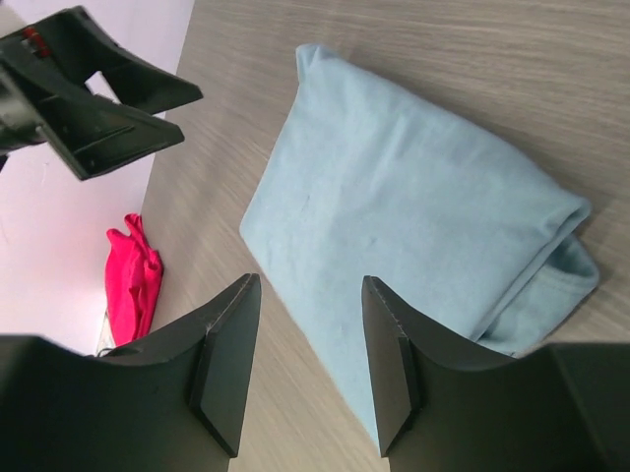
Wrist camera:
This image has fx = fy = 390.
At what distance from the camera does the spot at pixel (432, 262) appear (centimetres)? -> 23.6cm
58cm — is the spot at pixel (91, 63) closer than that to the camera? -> Yep
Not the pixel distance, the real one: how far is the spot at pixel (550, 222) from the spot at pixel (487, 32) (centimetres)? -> 14.9cm
